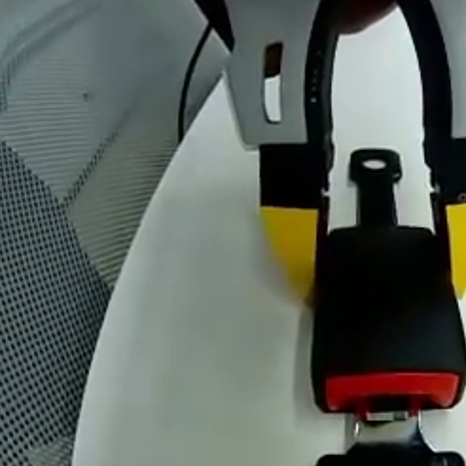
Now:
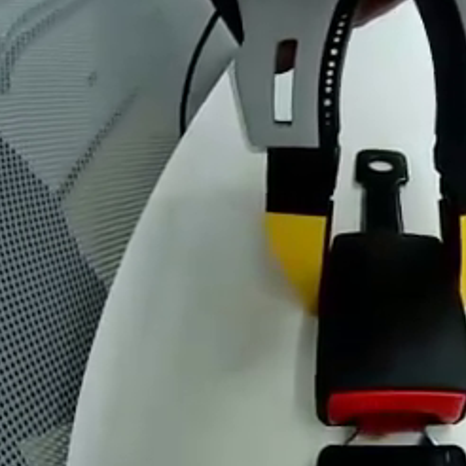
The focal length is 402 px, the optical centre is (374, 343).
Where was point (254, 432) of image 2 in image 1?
[257, 415]
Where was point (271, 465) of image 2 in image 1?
[273, 445]
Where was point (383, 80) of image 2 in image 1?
[376, 83]
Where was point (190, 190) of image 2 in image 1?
[193, 193]
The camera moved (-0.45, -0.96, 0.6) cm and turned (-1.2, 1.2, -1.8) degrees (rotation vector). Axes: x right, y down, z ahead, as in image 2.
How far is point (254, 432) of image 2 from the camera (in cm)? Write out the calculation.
Match in image 1: (257, 415)
Lens distortion: too large to triangulate
Estimated depth ~ 13.8 cm
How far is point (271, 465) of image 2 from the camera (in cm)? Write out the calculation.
Match in image 1: (273, 445)
Lens distortion: too large to triangulate
Estimated depth ~ 13.3 cm
